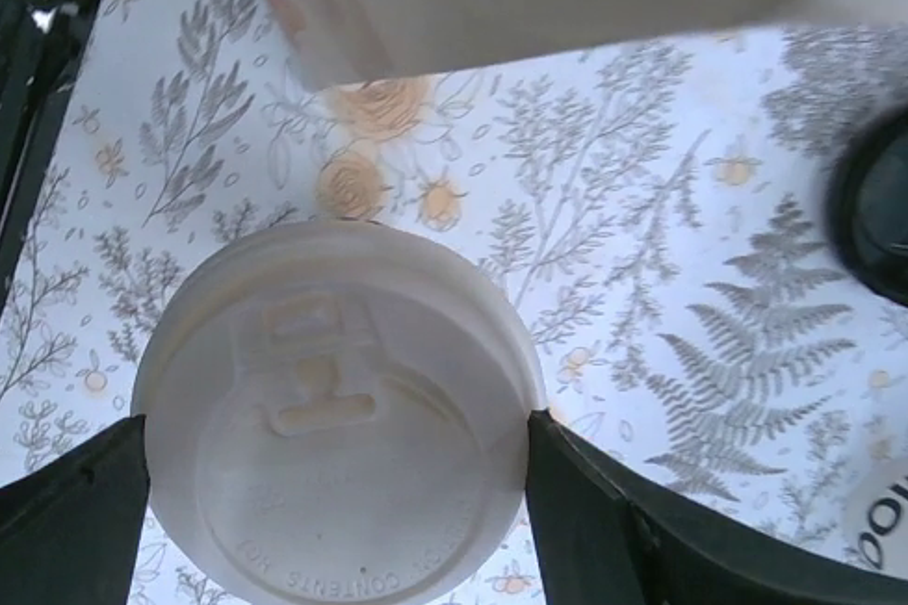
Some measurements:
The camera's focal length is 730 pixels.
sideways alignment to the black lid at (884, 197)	23.5 cm to the right
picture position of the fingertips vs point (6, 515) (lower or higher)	higher
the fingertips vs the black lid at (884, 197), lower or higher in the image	lower
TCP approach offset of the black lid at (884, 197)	16.9 cm
